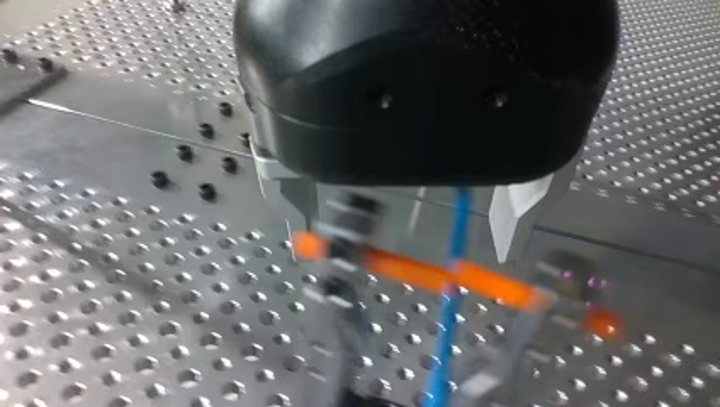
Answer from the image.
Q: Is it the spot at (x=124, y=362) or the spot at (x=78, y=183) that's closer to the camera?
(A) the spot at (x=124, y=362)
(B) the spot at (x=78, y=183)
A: A
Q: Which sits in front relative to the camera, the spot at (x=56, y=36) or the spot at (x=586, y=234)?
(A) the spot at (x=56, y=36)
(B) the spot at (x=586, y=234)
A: B
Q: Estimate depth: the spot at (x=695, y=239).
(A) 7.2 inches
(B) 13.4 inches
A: B
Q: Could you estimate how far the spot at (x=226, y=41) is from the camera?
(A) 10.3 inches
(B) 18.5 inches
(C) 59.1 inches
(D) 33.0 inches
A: B
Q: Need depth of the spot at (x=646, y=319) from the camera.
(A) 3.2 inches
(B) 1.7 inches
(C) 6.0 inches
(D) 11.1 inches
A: D
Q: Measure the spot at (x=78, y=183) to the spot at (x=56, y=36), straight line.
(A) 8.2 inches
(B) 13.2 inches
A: A
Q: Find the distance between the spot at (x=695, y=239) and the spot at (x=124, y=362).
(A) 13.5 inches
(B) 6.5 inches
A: A
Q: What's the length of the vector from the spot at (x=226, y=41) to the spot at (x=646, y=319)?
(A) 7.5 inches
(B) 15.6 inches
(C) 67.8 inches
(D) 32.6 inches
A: B
